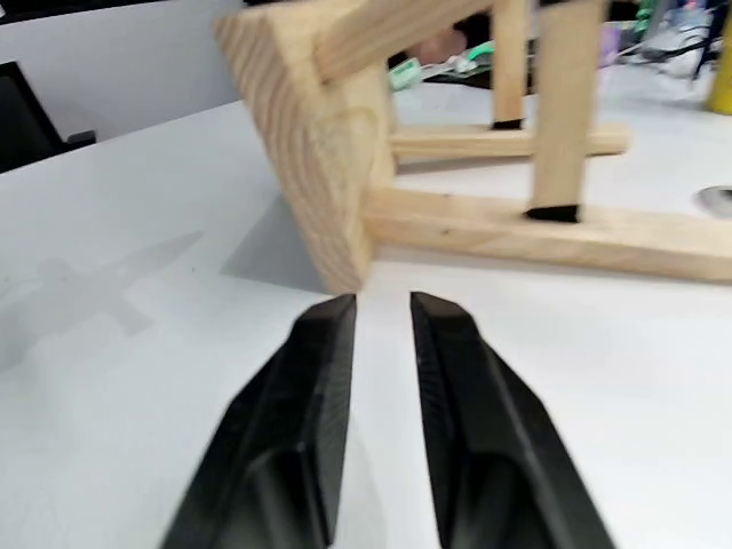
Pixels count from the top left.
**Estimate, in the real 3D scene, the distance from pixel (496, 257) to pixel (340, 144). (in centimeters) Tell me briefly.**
Taking depth into account, pixel (496, 257) and pixel (340, 144) are 12 centimetres apart.

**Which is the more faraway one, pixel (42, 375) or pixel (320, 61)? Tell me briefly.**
Given pixel (42, 375) and pixel (320, 61), the farther one from the lens is pixel (42, 375).

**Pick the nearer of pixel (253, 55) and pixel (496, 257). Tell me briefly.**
The nearer to the camera, of pixel (253, 55) and pixel (496, 257), is pixel (253, 55).

